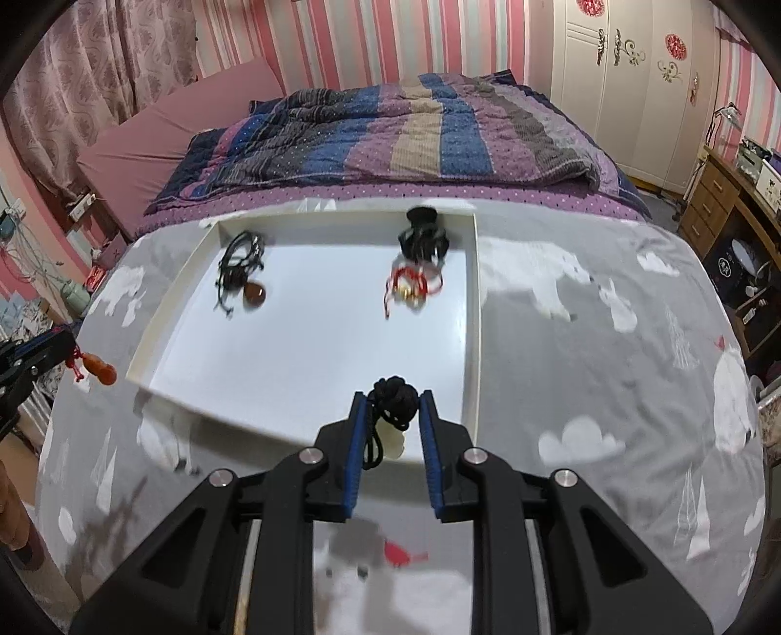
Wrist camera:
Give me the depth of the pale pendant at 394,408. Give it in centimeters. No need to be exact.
12 centimeters
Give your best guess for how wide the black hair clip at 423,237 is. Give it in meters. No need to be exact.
0.05 meters
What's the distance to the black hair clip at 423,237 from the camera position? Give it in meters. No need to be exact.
0.28 meters
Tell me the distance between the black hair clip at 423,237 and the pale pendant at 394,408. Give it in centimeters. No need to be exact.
20 centimeters
